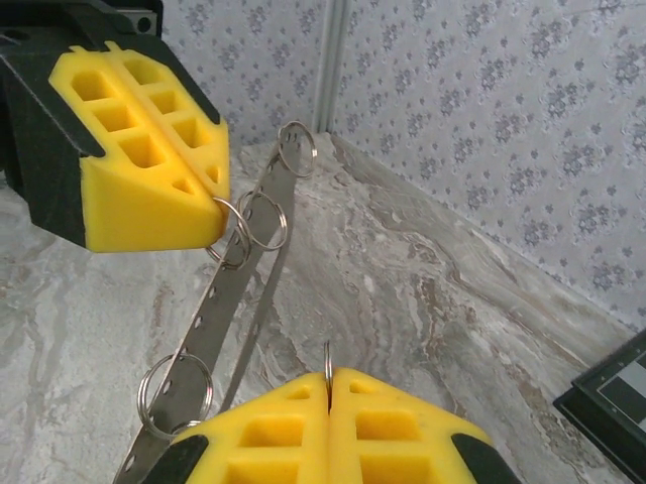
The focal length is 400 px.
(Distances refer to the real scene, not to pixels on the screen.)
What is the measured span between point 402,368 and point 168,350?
0.253 meters

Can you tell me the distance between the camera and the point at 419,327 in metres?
0.486

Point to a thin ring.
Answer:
(329, 359)

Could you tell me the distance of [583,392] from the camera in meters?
0.391

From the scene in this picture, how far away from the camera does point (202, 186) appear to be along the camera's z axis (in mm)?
117

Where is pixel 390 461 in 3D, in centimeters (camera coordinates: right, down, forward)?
(1.0, 3.3, 5.9)

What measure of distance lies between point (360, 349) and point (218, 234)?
35.8cm

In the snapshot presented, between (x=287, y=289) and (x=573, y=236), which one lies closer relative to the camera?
(x=287, y=289)

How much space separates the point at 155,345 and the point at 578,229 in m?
0.593

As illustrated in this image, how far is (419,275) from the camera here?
22.17 inches

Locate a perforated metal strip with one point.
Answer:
(223, 291)

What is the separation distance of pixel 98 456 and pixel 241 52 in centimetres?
69.6

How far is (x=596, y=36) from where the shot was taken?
1.639 ft

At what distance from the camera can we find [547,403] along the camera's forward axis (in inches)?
16.64

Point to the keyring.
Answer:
(237, 230)

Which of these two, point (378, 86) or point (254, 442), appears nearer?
point (254, 442)

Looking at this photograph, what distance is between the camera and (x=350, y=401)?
7.5 cm

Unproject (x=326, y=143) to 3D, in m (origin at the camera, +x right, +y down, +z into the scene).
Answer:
(0.005, -0.220, 0.877)

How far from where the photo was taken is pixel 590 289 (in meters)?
0.587

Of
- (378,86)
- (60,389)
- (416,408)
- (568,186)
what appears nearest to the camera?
(416,408)
